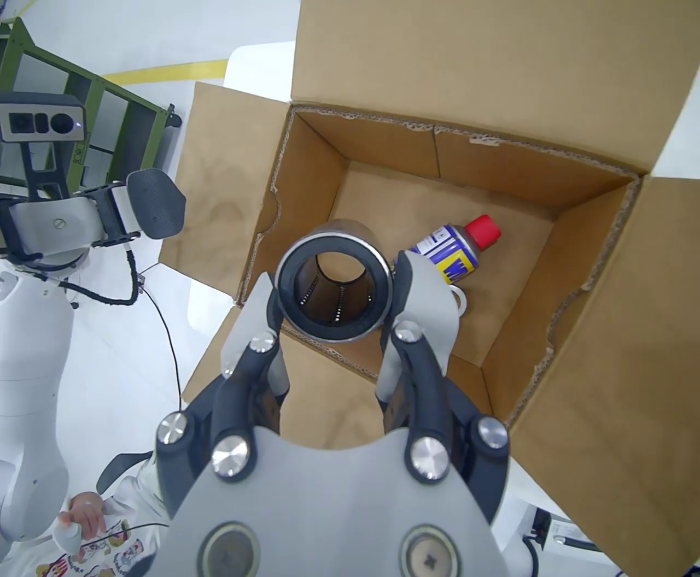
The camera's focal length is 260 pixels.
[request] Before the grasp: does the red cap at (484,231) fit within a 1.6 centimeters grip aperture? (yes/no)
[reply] no
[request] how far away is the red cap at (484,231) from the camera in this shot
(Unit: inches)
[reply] 11.5
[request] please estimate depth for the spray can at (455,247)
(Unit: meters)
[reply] 0.289
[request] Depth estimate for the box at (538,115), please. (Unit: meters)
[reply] 0.174
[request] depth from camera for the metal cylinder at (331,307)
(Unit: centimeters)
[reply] 12.9
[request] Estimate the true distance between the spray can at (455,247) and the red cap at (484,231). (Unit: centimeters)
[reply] 4.0
